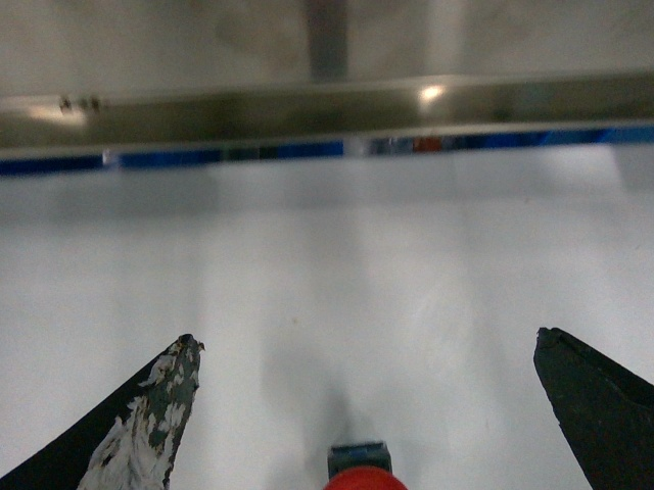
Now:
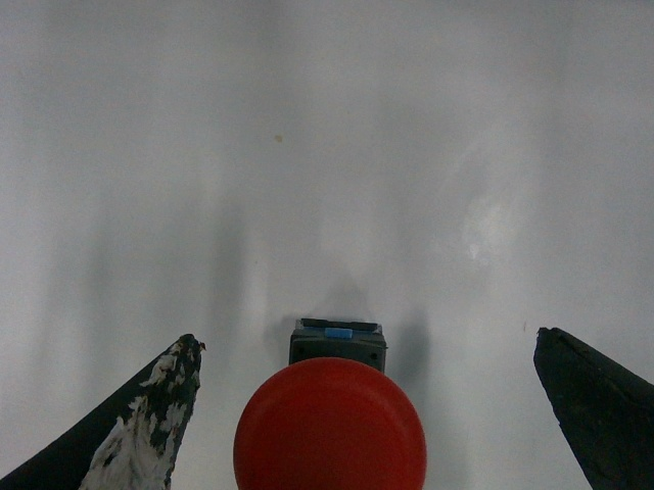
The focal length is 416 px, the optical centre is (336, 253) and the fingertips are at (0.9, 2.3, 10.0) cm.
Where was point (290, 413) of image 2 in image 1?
out of view
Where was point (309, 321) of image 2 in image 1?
[336, 448]
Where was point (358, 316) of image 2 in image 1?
[369, 438]
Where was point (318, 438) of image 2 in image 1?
out of view
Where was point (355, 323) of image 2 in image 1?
[367, 444]
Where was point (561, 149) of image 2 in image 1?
[482, 294]
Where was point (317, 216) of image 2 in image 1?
[330, 370]
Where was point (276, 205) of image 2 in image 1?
[300, 367]
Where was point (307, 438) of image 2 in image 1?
out of view
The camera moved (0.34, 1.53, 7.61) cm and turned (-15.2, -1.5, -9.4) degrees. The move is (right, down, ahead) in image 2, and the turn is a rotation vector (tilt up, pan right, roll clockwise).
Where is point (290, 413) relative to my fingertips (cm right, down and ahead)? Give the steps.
In image 1: out of view, so can't triangulate
Depth by eye: about 8.3 cm
Right of the camera = (x - centre x) * depth / focal length = (290 - 336) * 8.3 / 416 = -0.9 cm
Down from the camera = (y - centre y) * depth / focal length = (413 - 253) * 8.3 / 416 = 3.2 cm
Offset = (right, down, depth) - fingertips = (-0.9, 3.2, 8.3) - (0.9, 2.3, 10.0) = (-1.8, 0.9, -1.7) cm
Would the fingertips close on that exact spot? yes
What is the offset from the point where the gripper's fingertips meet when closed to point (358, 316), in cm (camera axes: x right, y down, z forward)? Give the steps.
In image 1: (369, 438)
Lens distortion: small
With the camera's turn undone = (369, 438) rotated by (15.2, 1.5, 9.4) degrees = (357, 321)
Parallax in y = 321 - 316 = 5 px, too small to triangulate
Depth by eye: about 15.1 cm
Right of the camera = (x - centre x) * depth / focal length = (358 - 336) * 15.1 / 416 = 0.8 cm
Down from the camera = (y - centre y) * depth / focal length = (316 - 253) * 15.1 / 416 = 2.3 cm
Offset = (right, down, depth) - fingertips = (0.8, 2.3, 15.1) - (0.9, 2.3, 10.0) = (-0.1, 0.0, 5.1) cm
Would the fingertips close on that exact spot? no
